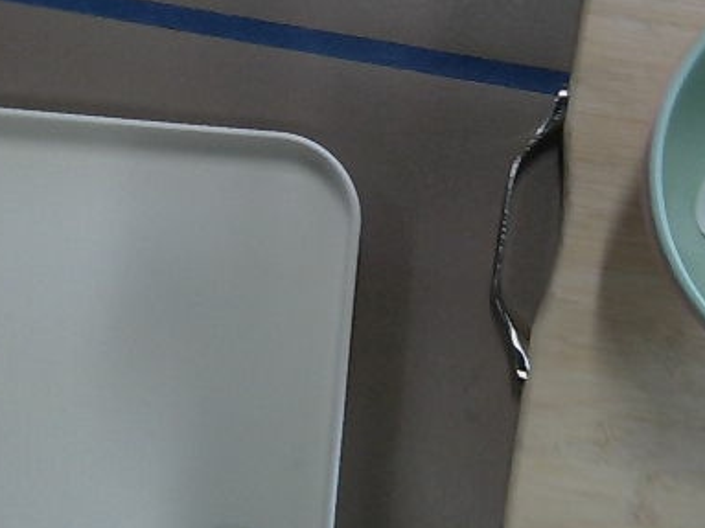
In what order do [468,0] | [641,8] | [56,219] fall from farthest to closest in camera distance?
[56,219] > [468,0] > [641,8]

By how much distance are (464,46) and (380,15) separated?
0.035 metres

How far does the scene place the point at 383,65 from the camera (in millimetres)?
325

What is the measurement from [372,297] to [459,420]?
5.7 cm

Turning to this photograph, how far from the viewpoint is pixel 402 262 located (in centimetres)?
32.3

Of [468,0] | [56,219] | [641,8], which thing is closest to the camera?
[641,8]

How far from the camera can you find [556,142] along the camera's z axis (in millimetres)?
314

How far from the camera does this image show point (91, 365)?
341 mm

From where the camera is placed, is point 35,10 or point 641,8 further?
point 35,10

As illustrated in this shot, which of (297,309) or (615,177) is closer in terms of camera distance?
(615,177)

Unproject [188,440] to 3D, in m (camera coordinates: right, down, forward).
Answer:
(-0.062, 0.067, 0.334)

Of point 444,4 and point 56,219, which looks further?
point 56,219

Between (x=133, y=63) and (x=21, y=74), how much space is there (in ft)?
0.148

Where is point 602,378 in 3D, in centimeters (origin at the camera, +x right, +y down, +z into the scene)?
(9.0, 4.1, 30.0)

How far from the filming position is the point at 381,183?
32.4cm

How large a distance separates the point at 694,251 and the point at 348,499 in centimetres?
15.7

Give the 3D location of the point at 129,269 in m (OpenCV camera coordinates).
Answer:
(-0.085, 0.002, 0.339)

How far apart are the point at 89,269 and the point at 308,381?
0.313ft

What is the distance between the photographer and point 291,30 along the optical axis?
33.1 cm

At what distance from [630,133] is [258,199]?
0.464ft

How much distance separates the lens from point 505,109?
317mm

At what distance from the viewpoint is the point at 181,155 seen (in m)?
0.336

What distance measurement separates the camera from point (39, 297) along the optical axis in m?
0.344
